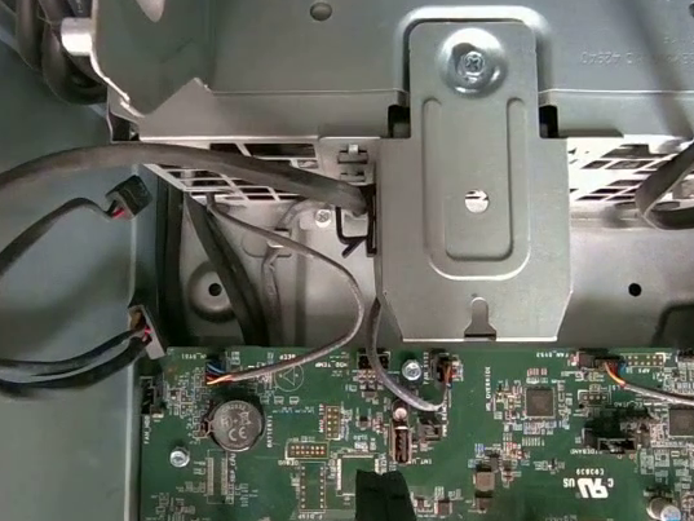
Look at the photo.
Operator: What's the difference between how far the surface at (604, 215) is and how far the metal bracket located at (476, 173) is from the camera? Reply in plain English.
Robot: The front-to-back separation from the metal bracket located at (476, 173) back to the surface at (604, 215) is 96 mm.
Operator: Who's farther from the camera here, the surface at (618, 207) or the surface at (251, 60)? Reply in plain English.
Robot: Comparing the surface at (618, 207) with the surface at (251, 60), the object at greater depth is the surface at (618, 207).
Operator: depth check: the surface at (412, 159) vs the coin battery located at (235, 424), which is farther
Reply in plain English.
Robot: Between the surface at (412, 159) and the coin battery located at (235, 424), the more distant from the lens is the coin battery located at (235, 424).
